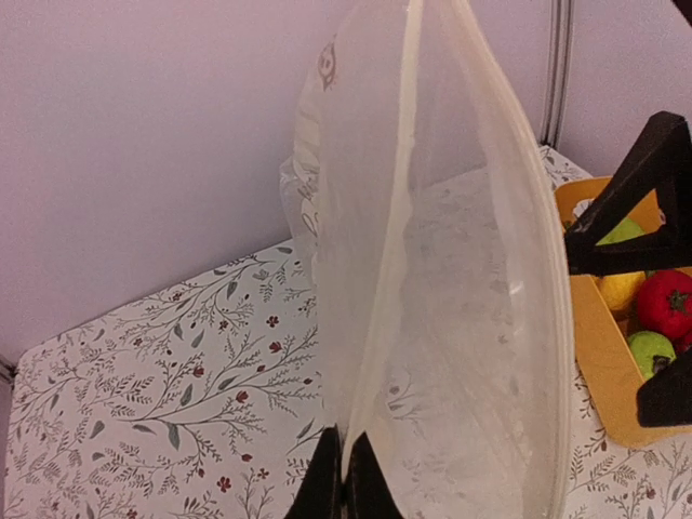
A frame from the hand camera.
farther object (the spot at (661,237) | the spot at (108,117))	The spot at (108,117).
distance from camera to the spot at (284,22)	38.1 centimetres.
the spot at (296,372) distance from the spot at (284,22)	41.8 centimetres.
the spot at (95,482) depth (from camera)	32.6 centimetres.
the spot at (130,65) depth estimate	34.0 centimetres.
